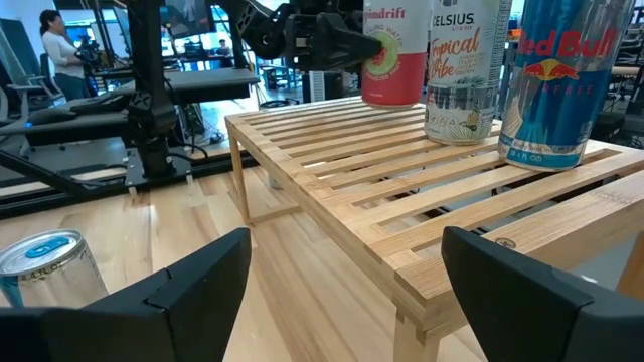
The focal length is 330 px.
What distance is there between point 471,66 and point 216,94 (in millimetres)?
941

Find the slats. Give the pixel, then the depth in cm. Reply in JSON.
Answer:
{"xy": [334, 142], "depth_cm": 30.6}

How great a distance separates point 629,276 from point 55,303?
1.464 feet

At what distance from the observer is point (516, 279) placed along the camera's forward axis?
0.235 feet

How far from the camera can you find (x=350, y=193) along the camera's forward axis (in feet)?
0.675

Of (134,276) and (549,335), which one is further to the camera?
(134,276)

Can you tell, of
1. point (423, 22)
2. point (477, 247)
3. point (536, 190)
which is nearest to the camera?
point (477, 247)

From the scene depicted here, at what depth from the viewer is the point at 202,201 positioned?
58.5cm

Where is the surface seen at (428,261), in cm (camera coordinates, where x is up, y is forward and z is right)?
(-3.4, 14.2, 4.8)

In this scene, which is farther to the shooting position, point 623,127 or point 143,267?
point 623,127

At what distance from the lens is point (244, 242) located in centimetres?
9.6

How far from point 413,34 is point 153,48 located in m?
0.460

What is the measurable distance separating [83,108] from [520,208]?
1266 millimetres

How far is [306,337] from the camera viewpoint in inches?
12.05

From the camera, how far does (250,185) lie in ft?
2.097

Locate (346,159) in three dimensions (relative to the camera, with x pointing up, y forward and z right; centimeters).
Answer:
(2.0, 26.4, 2.3)

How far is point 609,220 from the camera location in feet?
0.571

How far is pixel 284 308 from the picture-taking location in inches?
13.41
